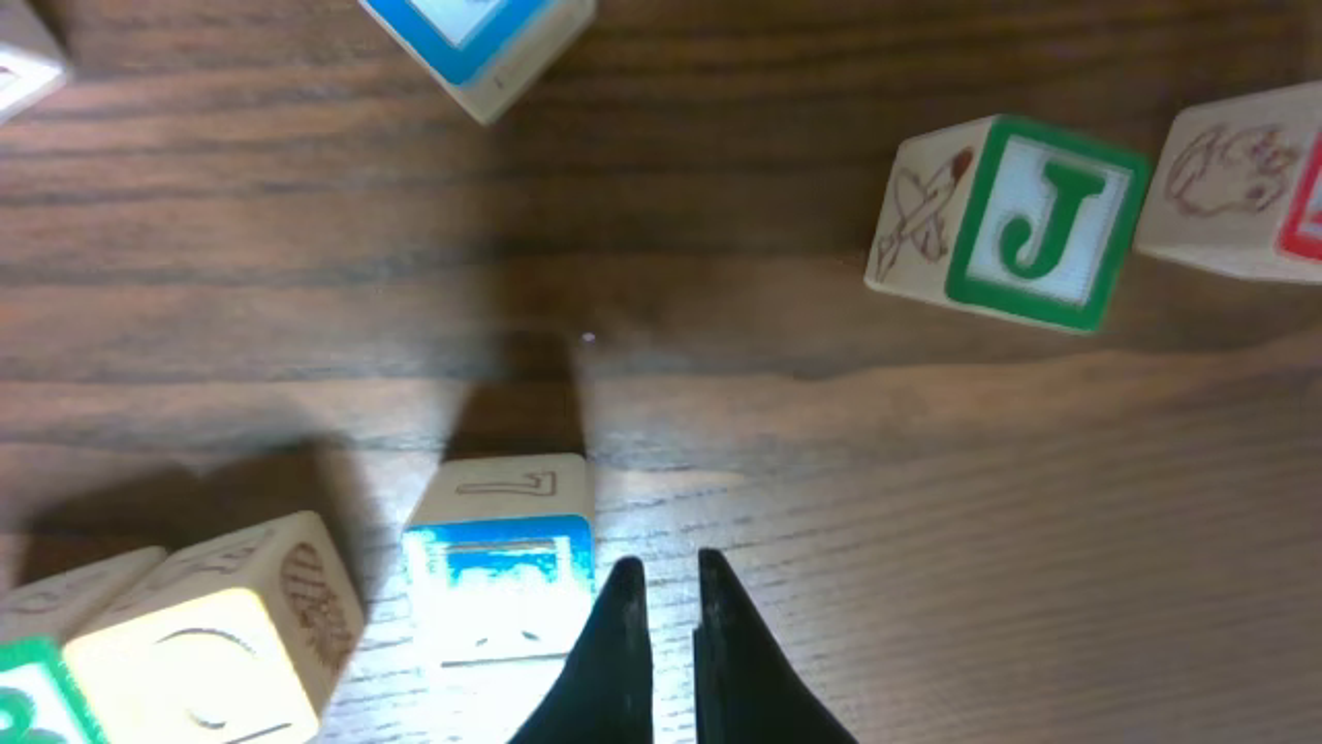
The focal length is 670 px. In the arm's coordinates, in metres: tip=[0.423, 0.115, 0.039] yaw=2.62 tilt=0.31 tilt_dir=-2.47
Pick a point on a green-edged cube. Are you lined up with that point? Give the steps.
Green-edged cube: at (1013, 205)
Going straight down, the gripper lands at: (628, 504)
Offset right in the picture ≈ 0.058 m
Offset up in the picture ≈ 0.059 m
Picture right, in the arm's axes = (cos(yaw), sin(yaw)) = (cos(2.62), sin(2.62)) = (-0.867, 0.498)
Picture up, in the arm's axes = (-sin(yaw), cos(yaw)) = (-0.498, -0.867)
Move = offset right · picture right + offset up · picture up = 0.058 · (-0.867, 0.498) + 0.059 · (-0.498, -0.867) = (-0.080, -0.022) m
New position = tip + move = (0.423, 0.115) + (-0.080, -0.022) = (0.343, 0.093) m
Distance to move = √((-0.080)² + (-0.022)²) = 0.083 m
Lined up (within 0.02 m)? 0.083 ≥ 0.02, so no
